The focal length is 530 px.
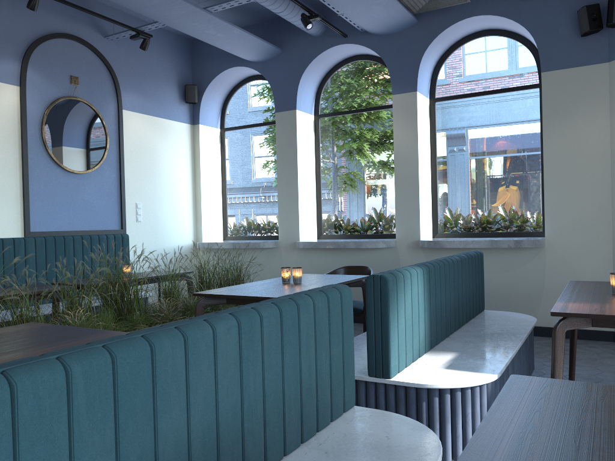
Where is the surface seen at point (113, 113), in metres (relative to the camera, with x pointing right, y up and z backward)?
(-2.34, 1.42, -6.42)

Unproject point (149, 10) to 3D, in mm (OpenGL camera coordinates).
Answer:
(-1576, 2193, -5305)

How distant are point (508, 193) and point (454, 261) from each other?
9.20 ft

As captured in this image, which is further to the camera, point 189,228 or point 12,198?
point 189,228

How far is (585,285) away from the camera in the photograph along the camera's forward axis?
3.49 metres

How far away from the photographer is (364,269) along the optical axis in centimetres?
512

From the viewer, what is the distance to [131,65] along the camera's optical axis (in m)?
6.68

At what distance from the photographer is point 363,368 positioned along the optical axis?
275 centimetres

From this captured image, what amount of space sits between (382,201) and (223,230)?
2.57 meters

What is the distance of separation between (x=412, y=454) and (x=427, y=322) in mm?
1382

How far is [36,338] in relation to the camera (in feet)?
7.29

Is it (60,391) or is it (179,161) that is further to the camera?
(179,161)

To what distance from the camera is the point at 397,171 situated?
6.16 m

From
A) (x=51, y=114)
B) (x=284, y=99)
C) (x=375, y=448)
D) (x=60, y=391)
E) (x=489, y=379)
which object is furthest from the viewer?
(x=284, y=99)

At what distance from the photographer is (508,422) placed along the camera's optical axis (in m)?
1.16

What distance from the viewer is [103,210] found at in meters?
6.27

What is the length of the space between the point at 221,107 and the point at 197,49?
2.87ft

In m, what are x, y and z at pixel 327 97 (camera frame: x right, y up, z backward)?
(0.26, 1.79, -7.15)

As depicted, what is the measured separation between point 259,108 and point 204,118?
31.7 inches

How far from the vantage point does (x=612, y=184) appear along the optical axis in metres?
5.09

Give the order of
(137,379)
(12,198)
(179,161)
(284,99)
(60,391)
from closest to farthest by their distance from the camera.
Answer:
(60,391)
(137,379)
(12,198)
(284,99)
(179,161)

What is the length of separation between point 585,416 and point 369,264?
5178 millimetres

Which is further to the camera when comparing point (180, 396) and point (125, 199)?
point (125, 199)
